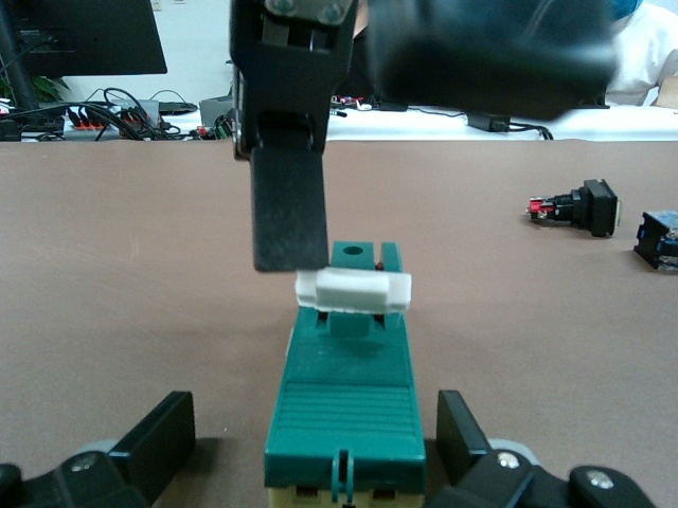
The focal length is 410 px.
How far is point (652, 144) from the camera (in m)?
0.663
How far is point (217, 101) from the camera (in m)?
0.835
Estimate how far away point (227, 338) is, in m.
0.203
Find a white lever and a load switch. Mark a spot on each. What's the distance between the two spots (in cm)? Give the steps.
White lever: pixel (353, 291), depth ≈ 12.7 cm
Load switch: pixel (350, 393), depth ≈ 12.8 cm
Offset in the image plane ≈ 3.2 cm
Depth offset = 12.8 - 12.7 = 0.1 cm
Distance = sqrt(offset in the image plane^2 + depth offset^2) = sqrt(3.2^2 + 0.1^2) = 3.2 cm
